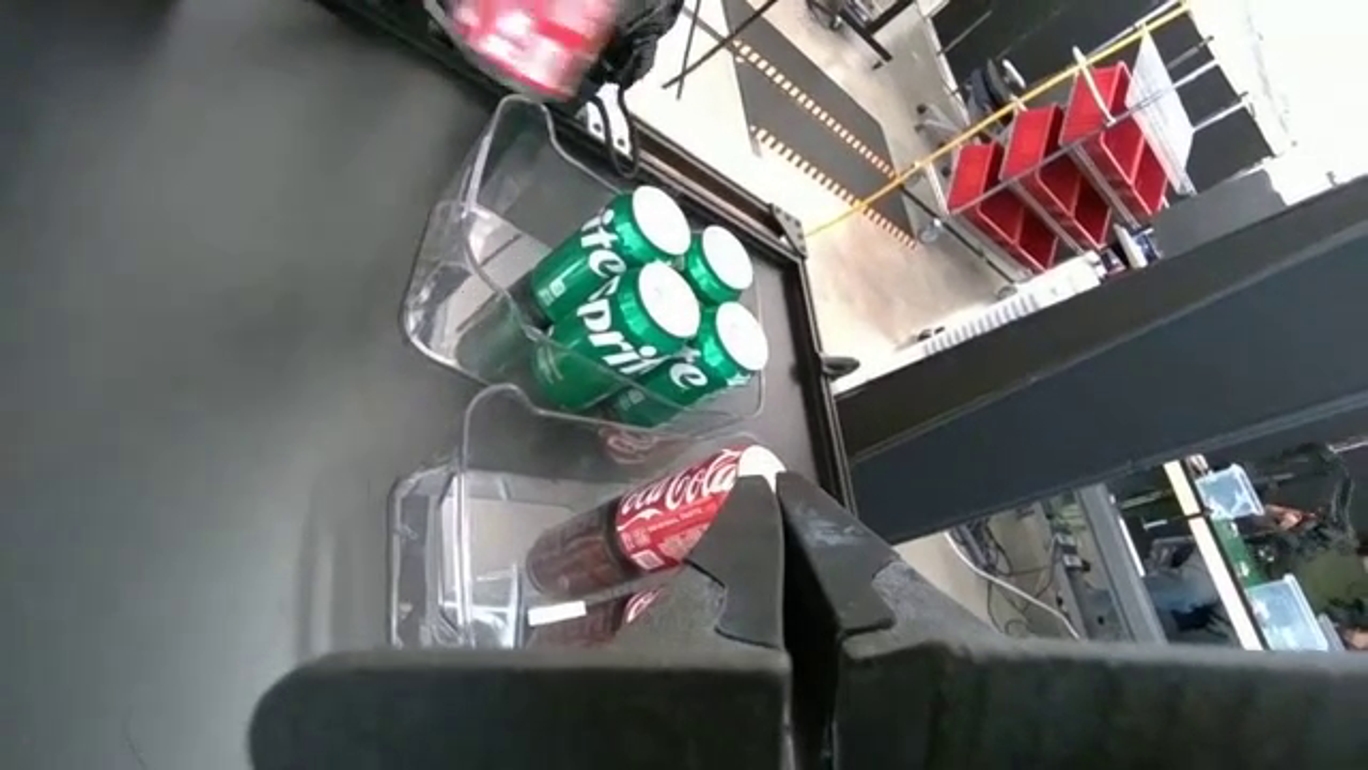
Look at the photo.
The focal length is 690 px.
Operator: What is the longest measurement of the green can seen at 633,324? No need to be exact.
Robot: about 13 centimeters
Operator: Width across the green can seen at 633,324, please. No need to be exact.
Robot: about 6 centimeters
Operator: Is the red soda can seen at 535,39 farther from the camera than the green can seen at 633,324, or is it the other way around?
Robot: the green can
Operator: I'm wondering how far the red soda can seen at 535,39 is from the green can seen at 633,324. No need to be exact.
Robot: about 18 centimeters
